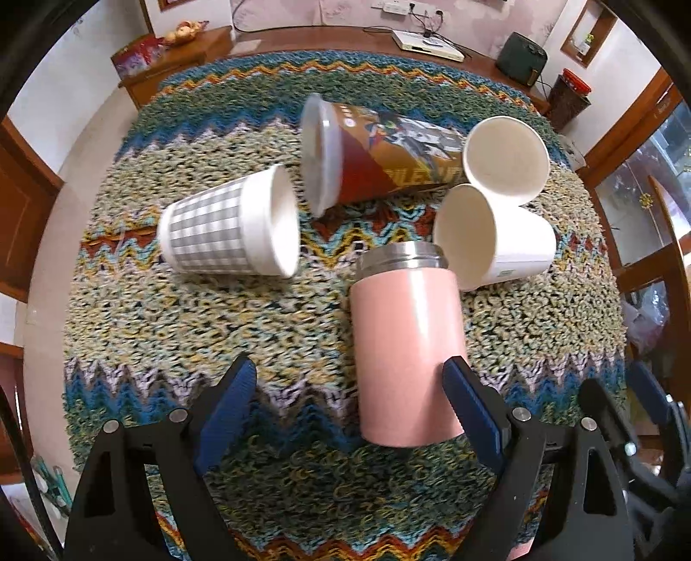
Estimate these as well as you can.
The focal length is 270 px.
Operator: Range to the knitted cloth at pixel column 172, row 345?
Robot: Maybe 16.4 centimeters.
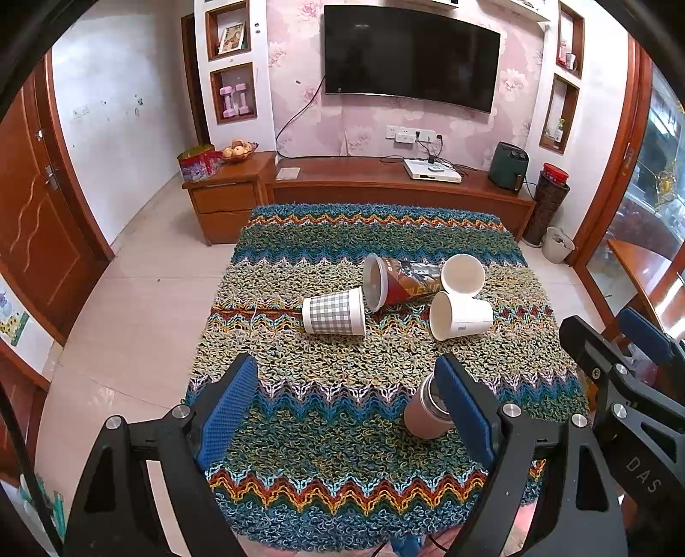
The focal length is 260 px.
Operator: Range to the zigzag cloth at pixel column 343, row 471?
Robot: Maybe 26.0 centimeters.
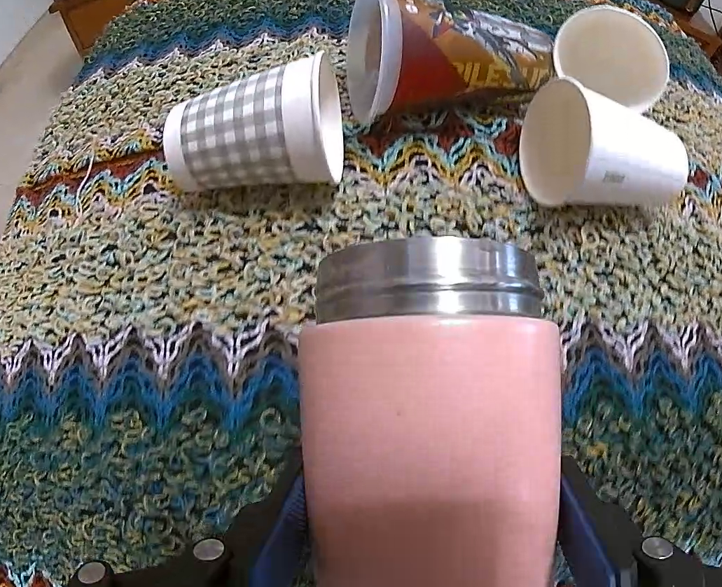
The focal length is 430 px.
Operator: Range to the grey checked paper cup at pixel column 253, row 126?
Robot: Maybe 18.6 centimeters.
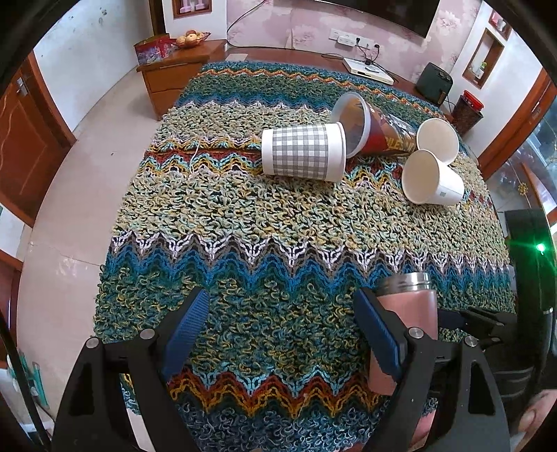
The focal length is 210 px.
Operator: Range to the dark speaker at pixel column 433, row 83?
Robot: Maybe 95.7 centimeters.
